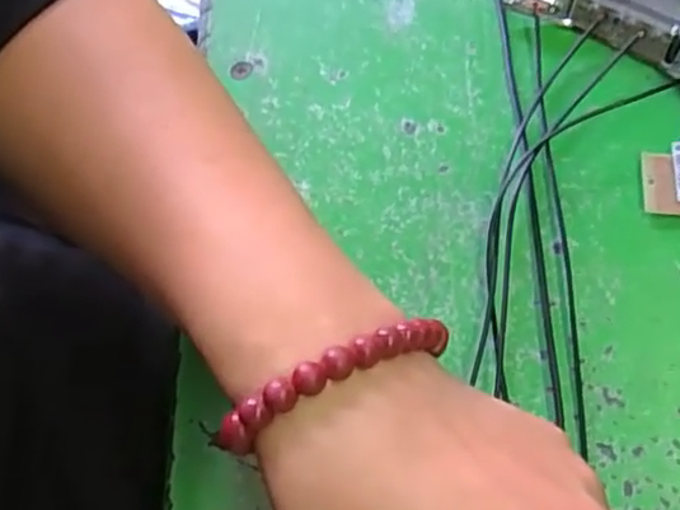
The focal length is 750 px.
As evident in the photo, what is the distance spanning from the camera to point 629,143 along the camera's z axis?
0.277 m

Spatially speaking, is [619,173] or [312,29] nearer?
[619,173]

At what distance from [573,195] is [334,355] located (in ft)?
0.461

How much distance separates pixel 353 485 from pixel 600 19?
217 millimetres

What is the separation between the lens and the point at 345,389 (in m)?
0.181

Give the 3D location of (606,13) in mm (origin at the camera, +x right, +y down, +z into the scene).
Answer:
(107, -97, 292)

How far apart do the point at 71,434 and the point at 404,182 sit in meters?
0.156

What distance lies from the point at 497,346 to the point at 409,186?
7.2 cm

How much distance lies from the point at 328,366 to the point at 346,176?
0.131 m

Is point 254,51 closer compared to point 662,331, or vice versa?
point 662,331

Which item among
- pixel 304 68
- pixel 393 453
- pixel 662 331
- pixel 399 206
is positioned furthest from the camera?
pixel 304 68

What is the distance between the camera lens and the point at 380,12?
324 millimetres

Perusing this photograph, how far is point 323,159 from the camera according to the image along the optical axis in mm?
301

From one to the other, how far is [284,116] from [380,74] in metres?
0.044

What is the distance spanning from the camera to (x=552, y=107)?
0.289 m

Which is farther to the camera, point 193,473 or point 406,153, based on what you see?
point 406,153

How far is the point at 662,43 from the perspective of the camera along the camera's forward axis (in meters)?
0.286

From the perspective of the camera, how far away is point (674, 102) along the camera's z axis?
0.920 ft

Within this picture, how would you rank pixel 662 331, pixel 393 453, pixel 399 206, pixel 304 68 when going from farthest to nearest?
pixel 304 68, pixel 399 206, pixel 662 331, pixel 393 453

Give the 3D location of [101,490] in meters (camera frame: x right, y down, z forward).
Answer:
(-0.089, 0.088, 0.295)

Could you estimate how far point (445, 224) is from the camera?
0.925 ft

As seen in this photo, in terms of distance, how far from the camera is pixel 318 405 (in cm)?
17.9

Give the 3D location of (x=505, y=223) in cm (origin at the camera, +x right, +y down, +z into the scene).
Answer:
(6.1, -1.2, 27.2)
